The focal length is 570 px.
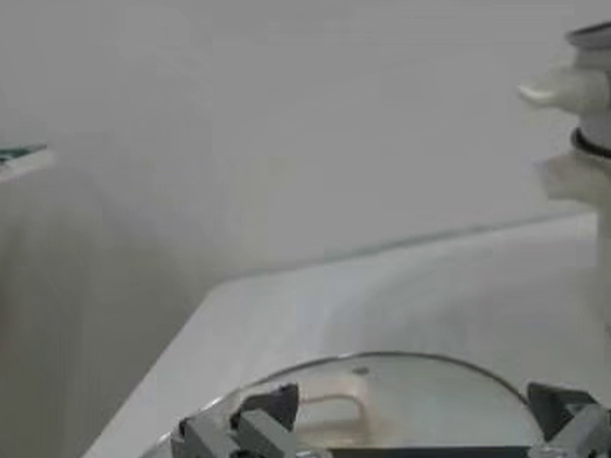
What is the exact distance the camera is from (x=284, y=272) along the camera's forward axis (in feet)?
2.378

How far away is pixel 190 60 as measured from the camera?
2.292ft

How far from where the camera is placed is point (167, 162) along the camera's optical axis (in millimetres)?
740

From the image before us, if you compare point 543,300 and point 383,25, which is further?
point 383,25

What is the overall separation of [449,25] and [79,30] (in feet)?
1.400

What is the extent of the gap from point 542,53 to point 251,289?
1.421 ft

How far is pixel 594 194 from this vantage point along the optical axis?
34.5 cm

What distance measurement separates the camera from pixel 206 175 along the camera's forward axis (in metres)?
0.736

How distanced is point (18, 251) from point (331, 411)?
608 mm

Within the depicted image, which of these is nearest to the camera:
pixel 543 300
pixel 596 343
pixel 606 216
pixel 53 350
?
pixel 606 216

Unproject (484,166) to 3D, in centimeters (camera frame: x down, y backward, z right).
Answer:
(-7.5, -67.0, 21.6)

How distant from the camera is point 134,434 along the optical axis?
45.9cm

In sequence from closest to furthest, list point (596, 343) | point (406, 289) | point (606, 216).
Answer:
point (606, 216) → point (596, 343) → point (406, 289)

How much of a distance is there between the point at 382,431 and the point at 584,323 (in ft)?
0.634

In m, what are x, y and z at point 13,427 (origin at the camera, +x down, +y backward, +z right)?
(0.297, -0.900, -0.432)

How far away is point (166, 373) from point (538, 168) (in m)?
0.375

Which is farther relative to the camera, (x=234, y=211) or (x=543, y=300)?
(x=234, y=211)

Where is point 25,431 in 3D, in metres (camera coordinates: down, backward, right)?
(0.303, -0.899, -0.415)

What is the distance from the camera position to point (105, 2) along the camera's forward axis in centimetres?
69.8

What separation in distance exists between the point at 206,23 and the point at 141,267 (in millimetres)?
320

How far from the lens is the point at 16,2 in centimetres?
71.6

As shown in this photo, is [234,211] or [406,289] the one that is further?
[234,211]

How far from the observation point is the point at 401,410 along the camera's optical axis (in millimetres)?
385
